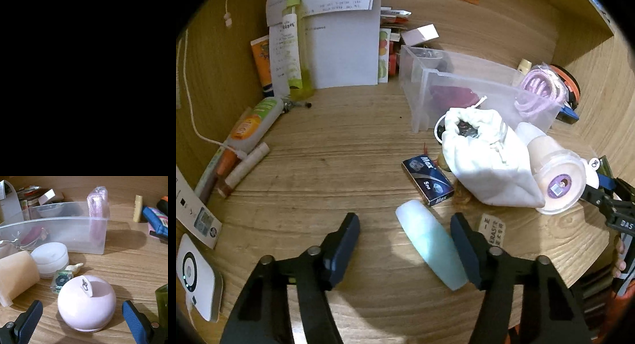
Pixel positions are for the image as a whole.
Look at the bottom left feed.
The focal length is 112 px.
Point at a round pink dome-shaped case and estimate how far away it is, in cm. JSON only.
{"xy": [86, 306], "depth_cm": 9.3}
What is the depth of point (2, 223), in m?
0.206
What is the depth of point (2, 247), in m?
0.162
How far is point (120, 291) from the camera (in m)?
0.146
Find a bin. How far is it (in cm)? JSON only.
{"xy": [56, 232], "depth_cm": 18.6}
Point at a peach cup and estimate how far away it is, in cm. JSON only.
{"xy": [15, 273], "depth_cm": 11.7}
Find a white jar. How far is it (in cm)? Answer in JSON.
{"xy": [51, 257], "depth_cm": 16.2}
